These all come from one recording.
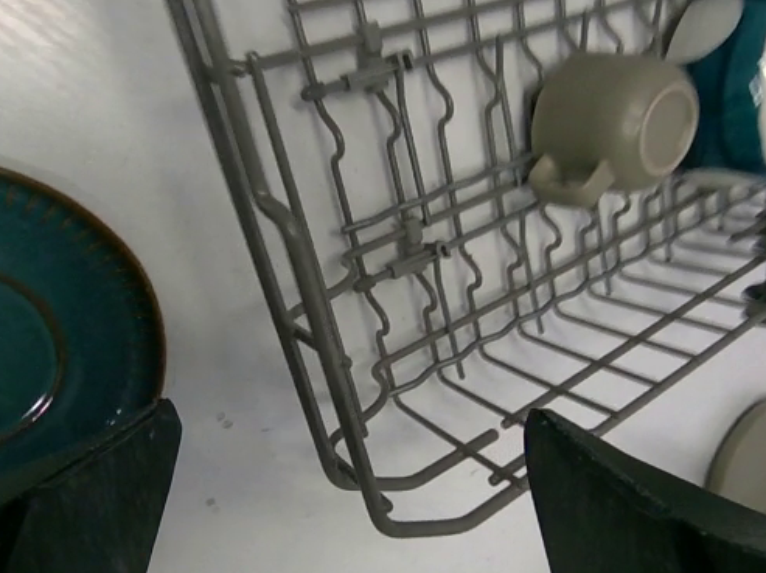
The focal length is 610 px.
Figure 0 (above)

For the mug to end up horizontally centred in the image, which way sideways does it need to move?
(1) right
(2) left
(2)
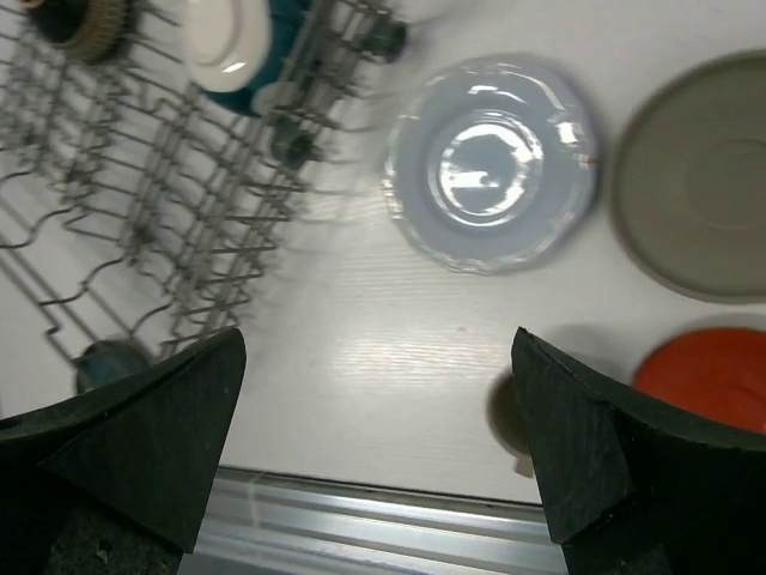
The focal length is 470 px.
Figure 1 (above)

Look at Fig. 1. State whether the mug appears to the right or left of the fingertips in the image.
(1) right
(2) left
(2)
